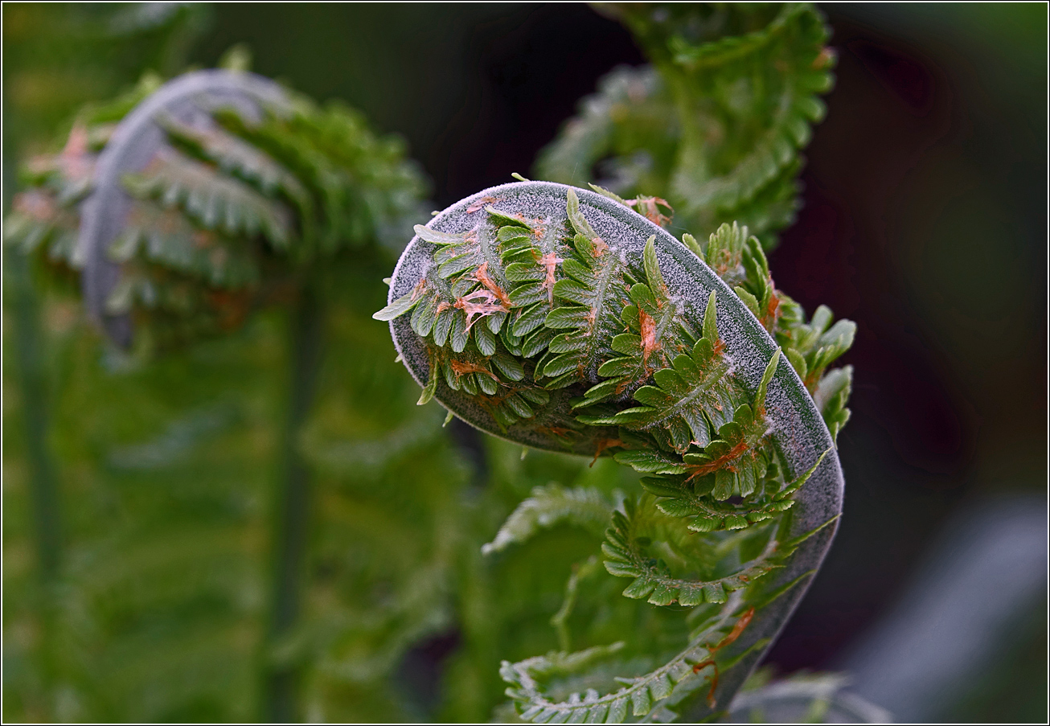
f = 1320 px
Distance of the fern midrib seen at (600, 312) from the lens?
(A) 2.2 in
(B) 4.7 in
B

